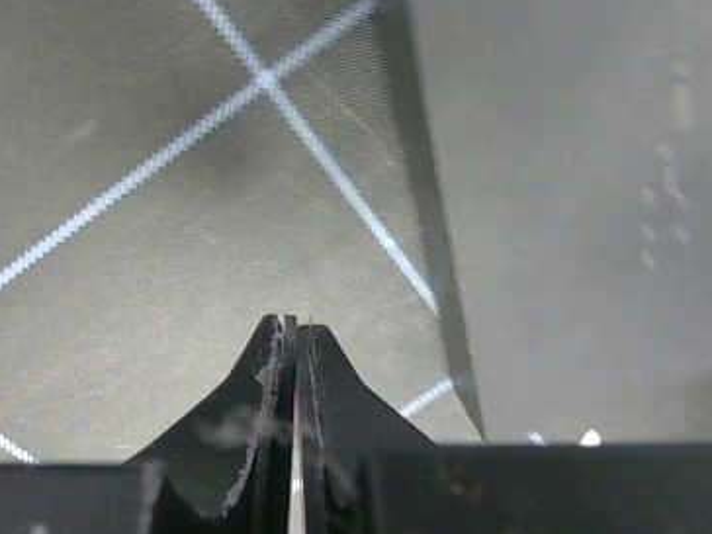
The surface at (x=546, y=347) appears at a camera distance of 0.199 m.
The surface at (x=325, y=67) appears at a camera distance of 0.166 m.
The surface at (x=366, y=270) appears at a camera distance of 0.195 m.
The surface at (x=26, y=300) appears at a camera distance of 0.173 m.
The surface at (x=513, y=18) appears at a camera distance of 0.146 m.
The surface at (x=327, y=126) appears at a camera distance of 0.172 m.
